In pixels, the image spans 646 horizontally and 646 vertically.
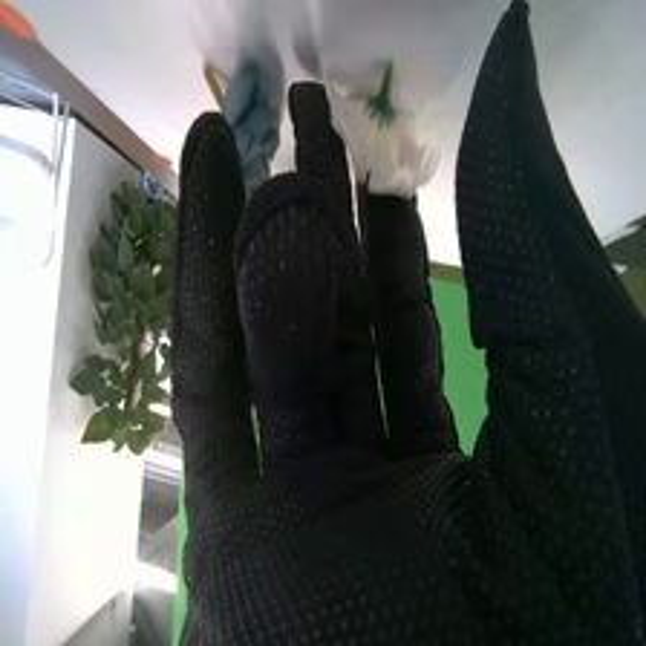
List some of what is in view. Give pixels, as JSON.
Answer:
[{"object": "white bloom", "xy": [399, 148]}]

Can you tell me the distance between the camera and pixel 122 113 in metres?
0.181
